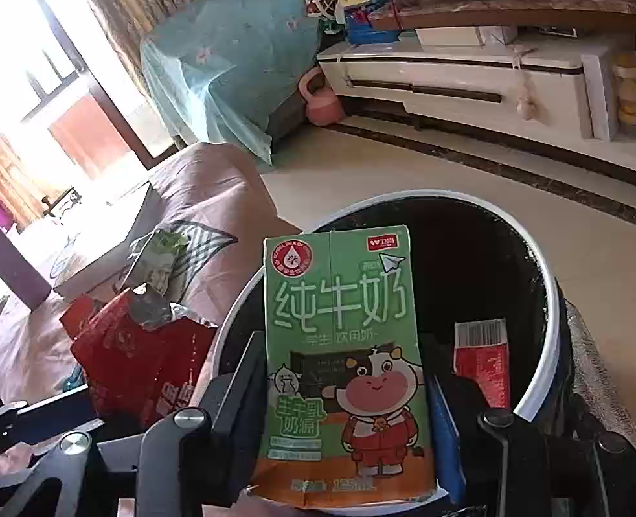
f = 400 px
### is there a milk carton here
Yep.

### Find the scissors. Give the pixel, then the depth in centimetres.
The camera can't see the scissors from here.

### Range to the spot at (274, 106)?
Roughly 164.0 cm.

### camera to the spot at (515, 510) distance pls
Roughly 5.0 cm.

